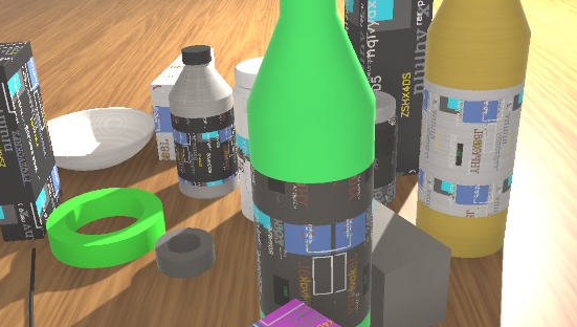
depth from camera for the box at pixel (13, 137)
Reply in plain English. The box at pixel (13, 137) sits about 53.7 centimetres away.
From point (84, 142), how far is the box at pixel (13, 137)? Reply in plain English. The distance is about 25.5 centimetres.
Depth estimate for point (424, 238), please. Reply in plain English. I'd estimate 45.5 centimetres.
